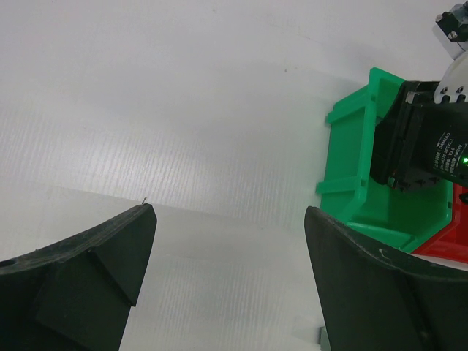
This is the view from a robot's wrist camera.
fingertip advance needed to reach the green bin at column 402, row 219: 9.7 cm.
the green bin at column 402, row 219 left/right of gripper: Right.
